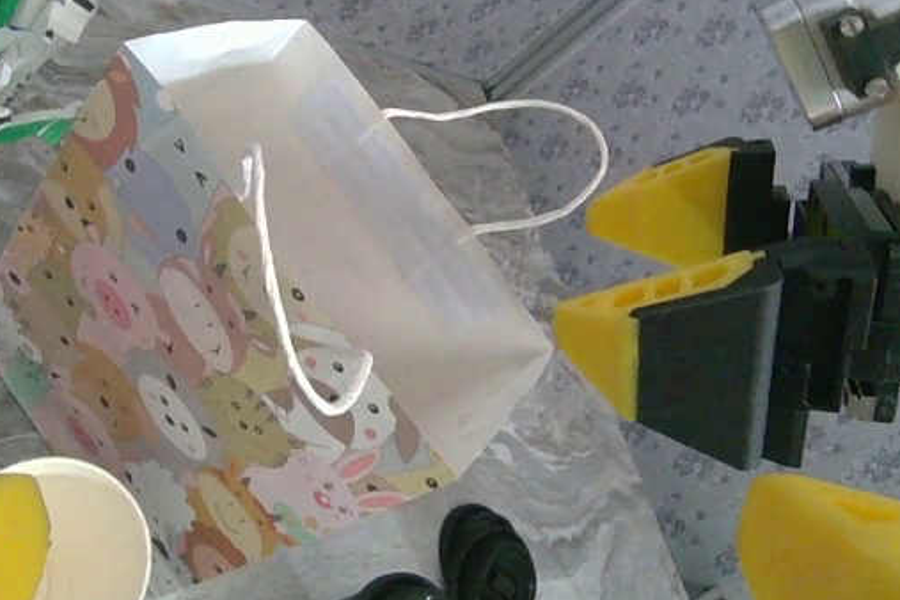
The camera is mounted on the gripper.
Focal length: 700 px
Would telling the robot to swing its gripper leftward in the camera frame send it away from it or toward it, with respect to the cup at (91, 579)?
Toward it
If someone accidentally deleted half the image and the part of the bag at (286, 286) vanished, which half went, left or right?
Left
